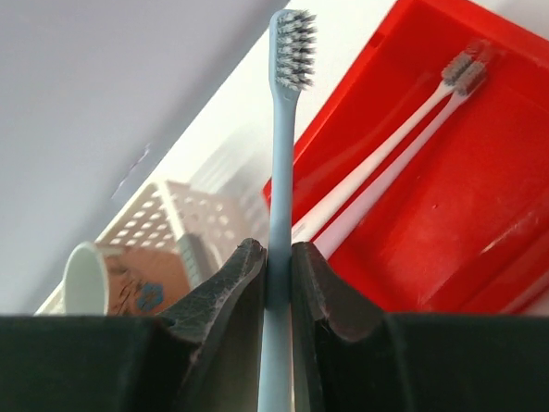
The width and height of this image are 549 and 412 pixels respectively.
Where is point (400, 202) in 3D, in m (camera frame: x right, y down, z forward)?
(0.083, -0.003, 0.259)

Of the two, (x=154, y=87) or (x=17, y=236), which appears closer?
(x=154, y=87)

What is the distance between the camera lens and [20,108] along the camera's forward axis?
1.181 feet

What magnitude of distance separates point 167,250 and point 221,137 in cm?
12.4

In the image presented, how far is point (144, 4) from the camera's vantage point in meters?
0.323

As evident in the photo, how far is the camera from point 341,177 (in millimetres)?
251

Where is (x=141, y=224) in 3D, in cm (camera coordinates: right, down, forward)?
(-11.7, 1.6, 35.5)

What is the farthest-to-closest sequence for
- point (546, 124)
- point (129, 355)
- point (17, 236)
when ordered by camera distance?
point (17, 236) → point (546, 124) → point (129, 355)

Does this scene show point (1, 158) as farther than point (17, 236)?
No

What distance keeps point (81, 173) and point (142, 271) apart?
0.682ft

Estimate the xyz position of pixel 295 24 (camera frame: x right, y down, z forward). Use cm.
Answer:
(0.6, -4.7, 10.1)

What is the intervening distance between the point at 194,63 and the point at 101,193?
221mm

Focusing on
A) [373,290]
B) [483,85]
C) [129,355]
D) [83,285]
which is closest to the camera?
[129,355]

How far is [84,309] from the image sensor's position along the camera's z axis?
0.335 metres

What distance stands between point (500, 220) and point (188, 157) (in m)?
0.302

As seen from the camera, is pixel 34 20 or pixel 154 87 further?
pixel 154 87

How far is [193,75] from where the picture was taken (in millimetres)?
406

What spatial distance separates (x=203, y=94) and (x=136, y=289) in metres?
0.217

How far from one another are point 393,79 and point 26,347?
21.7cm

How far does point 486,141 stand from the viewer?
0.228 meters

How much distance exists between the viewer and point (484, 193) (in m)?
0.227

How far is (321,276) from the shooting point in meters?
0.103

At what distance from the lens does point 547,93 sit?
0.583 feet
